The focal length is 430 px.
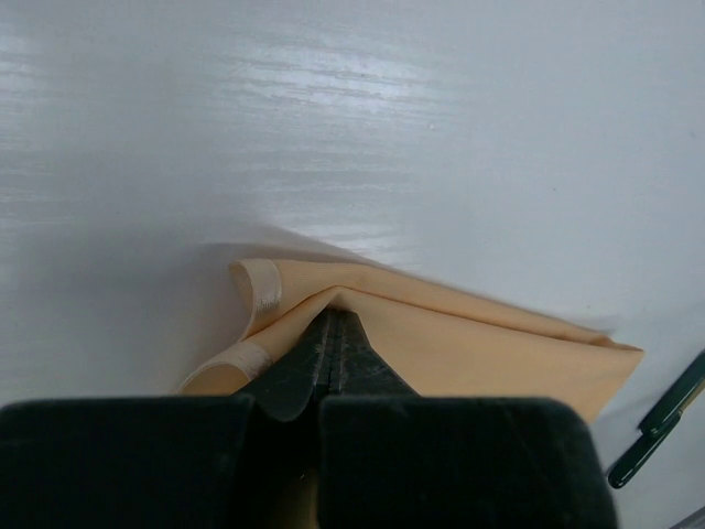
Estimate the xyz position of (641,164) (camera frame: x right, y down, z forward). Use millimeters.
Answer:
(134, -50, 200)

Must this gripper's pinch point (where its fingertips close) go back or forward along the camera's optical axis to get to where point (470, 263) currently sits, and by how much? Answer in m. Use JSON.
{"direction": "forward", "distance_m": 0.025}

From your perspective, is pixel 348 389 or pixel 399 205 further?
pixel 399 205

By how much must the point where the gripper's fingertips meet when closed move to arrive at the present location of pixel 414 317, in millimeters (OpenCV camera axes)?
(29, 2, 17)

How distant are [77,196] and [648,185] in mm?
238

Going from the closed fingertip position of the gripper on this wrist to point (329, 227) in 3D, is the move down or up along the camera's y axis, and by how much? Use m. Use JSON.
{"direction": "up", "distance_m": 0.030}

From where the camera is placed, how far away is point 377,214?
14.4 cm

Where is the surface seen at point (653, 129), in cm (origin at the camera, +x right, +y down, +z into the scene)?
(13.6, -6.4, 19.4)

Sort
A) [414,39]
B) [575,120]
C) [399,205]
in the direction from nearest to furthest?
1. [414,39]
2. [399,205]
3. [575,120]

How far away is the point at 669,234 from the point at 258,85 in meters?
0.240

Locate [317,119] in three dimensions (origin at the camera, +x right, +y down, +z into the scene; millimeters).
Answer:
(-11, -43, 122)

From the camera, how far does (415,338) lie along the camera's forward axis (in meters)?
0.173

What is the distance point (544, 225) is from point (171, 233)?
15.0 centimetres

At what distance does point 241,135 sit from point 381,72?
4.5cm

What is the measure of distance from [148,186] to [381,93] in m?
0.071

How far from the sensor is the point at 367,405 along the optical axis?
0.034m

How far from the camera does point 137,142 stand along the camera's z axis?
104mm

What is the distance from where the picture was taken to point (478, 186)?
16.0 cm

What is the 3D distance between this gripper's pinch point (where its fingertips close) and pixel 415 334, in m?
0.038

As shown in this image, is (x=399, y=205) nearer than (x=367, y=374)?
No

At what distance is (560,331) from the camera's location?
223 millimetres

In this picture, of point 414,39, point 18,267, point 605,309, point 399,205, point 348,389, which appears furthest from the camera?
point 605,309

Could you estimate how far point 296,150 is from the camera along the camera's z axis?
4.84 inches

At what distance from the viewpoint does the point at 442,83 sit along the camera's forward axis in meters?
0.135

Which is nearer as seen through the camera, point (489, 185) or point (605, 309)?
point (489, 185)

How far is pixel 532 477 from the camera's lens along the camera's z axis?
3.0 cm
